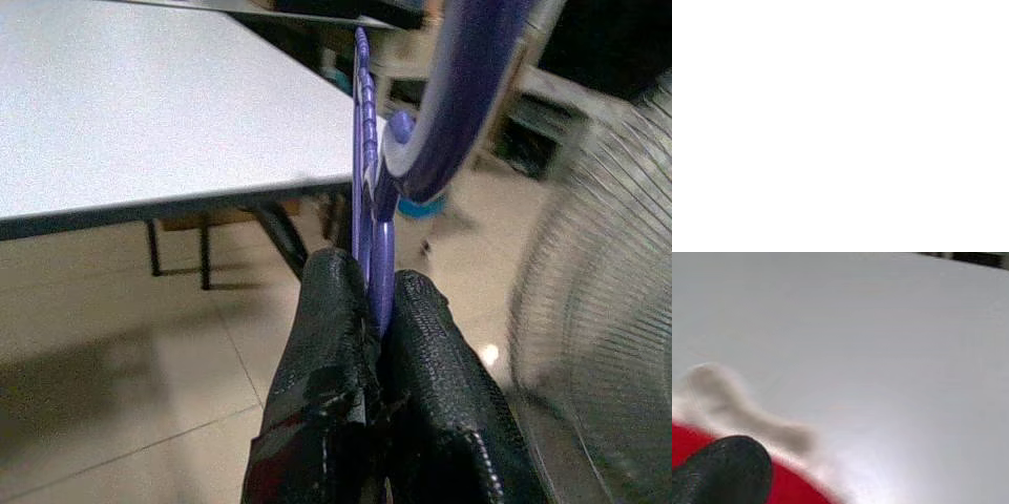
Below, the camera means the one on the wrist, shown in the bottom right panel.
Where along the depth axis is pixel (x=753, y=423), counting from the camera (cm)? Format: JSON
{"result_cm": 27.8}
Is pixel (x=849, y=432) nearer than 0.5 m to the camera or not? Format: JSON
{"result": true}
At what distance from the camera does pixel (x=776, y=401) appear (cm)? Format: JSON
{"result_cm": 31.1}
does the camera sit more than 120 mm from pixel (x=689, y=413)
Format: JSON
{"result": true}
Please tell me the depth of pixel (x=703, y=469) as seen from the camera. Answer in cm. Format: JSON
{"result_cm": 7.8}
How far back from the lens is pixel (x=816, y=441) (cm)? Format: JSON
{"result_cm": 27.0}
